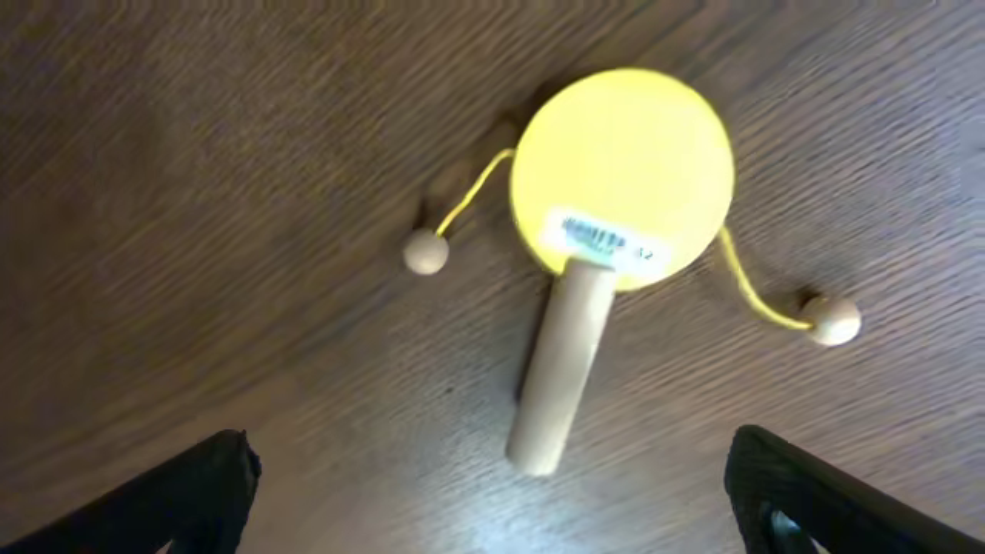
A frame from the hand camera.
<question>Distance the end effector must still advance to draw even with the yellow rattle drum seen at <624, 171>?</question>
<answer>Roughly 4.0 cm ahead of the tips.</answer>
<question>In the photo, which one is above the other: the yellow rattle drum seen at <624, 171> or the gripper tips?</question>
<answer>The yellow rattle drum seen at <624, 171> appears above the gripper tips in the photo.</answer>
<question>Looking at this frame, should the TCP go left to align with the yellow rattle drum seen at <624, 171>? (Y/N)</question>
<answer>N.</answer>
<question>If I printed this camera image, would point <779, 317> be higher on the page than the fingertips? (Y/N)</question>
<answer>Y.</answer>
